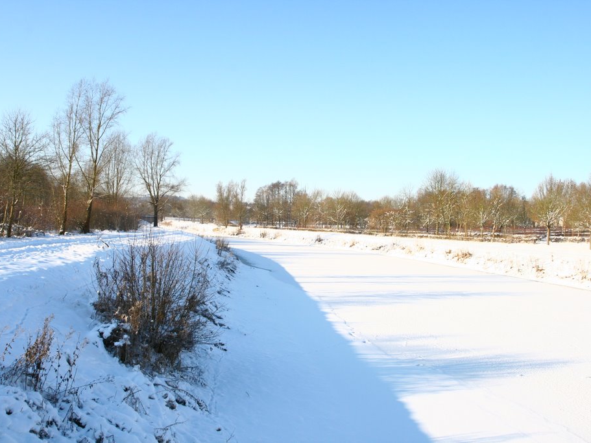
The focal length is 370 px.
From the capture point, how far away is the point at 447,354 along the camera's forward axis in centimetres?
811

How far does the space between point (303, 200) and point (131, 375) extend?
216 feet

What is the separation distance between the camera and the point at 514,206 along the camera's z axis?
193 feet

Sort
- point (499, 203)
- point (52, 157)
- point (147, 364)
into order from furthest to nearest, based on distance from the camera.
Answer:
point (499, 203) → point (52, 157) → point (147, 364)

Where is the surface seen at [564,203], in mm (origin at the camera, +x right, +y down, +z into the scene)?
(28196, -1895, 39362)

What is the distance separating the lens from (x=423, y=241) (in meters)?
33.3

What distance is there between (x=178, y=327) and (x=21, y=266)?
12.2 feet

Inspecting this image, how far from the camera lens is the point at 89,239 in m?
15.9

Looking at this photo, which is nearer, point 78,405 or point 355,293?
point 78,405

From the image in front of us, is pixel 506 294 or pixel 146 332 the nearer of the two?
pixel 146 332

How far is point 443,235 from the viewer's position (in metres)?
40.0

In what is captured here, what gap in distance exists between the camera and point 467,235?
4174 centimetres

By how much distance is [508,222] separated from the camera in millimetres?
55601

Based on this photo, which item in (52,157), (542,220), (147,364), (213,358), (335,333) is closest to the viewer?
(147,364)

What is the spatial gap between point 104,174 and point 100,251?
97.4 feet

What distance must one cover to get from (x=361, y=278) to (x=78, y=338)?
14781mm

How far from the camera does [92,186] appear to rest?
75.4ft

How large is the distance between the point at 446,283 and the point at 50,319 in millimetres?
16466

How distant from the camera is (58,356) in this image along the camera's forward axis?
4.05 m

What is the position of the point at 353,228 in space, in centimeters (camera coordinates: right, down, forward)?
(1042, 129, 6688)

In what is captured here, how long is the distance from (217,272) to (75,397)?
10.0 metres

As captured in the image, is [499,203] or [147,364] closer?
[147,364]

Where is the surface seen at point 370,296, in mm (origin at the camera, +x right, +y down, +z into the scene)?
(2796, 2800, 13923)
